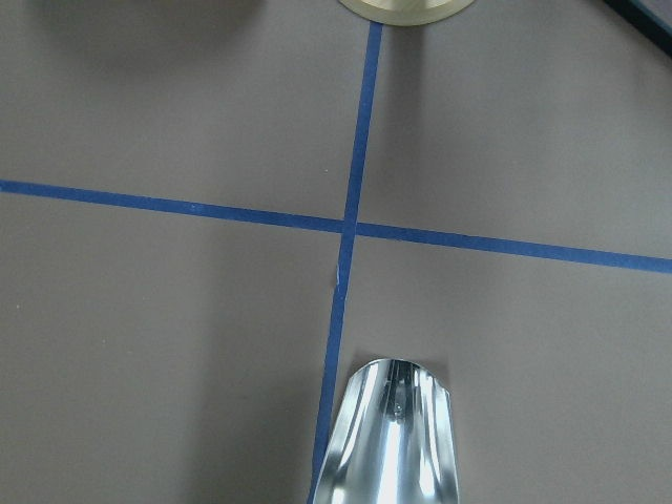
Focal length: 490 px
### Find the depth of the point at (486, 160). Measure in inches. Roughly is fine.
14 inches.

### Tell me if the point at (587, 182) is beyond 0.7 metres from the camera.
nope

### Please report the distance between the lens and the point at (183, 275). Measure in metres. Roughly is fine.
It's about 0.38 metres away.

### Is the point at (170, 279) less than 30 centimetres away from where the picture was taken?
nope

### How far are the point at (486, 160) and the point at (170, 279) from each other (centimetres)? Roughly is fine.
About 26 centimetres, straight-line.

